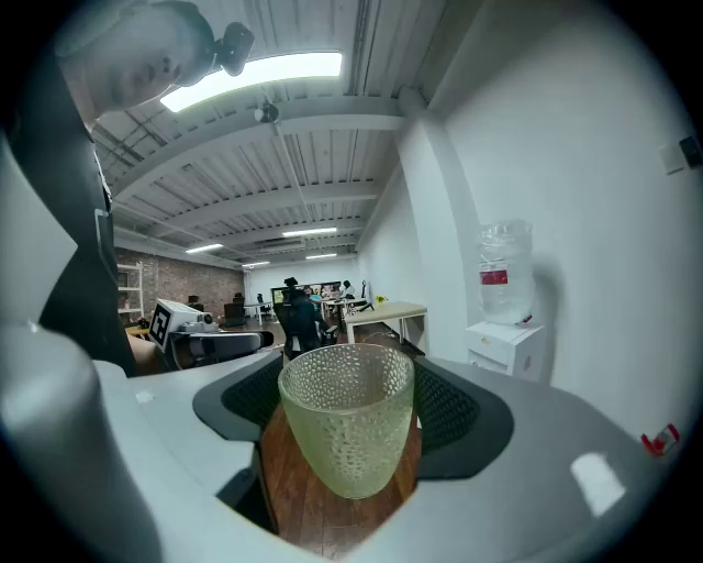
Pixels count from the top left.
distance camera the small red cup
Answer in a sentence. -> This photo doesn't show any small red cup.
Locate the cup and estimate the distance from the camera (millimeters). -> (x=348, y=423), 55 mm
